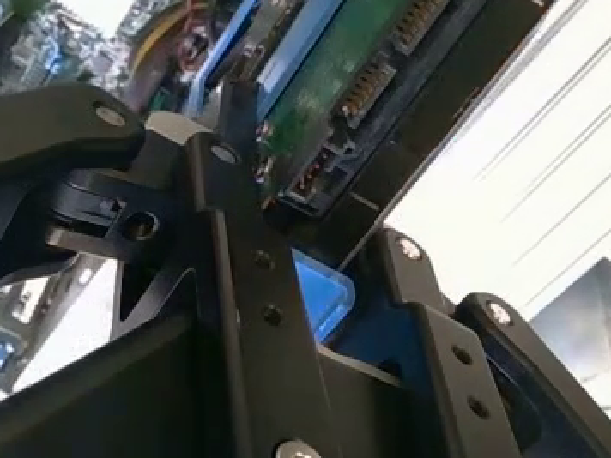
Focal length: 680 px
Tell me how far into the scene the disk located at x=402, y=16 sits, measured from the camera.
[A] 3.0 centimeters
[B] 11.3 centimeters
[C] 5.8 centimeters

B

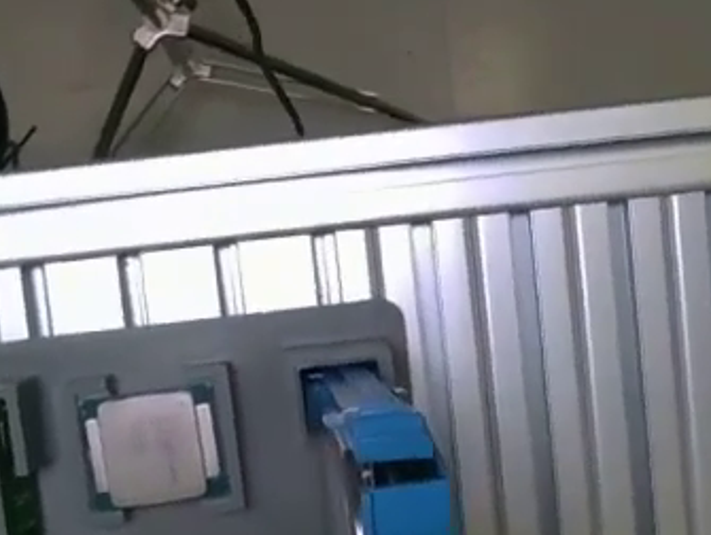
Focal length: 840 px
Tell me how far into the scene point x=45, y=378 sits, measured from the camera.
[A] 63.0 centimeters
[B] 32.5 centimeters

B

